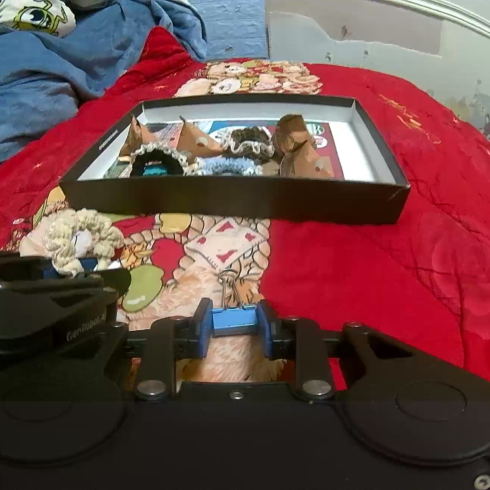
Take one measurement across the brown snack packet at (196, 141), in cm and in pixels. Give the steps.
Real span ≈ 3.1 cm
Edge pixels: (185, 156), (204, 132)
Apparent span = √((204 − 185)² + (156 − 132)²) = 31 px
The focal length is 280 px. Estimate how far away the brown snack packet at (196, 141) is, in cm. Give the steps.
Distance from the camera = focal length × real span ÷ apparent span = 280 × 3.1 ÷ 31 = 28.0 cm
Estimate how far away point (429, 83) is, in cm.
81.2
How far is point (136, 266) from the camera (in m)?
0.204
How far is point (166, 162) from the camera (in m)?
0.267
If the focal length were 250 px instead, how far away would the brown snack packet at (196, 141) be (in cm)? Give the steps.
Distance from the camera = focal length × real span ÷ apparent span = 250 × 3.1 ÷ 31 = 25.0 cm
